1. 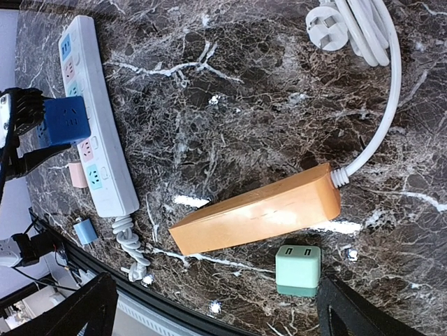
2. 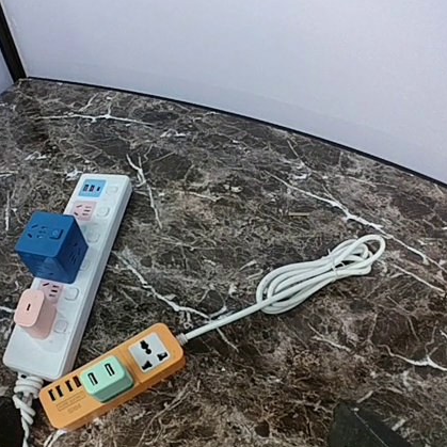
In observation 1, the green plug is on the right.
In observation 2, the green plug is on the left.
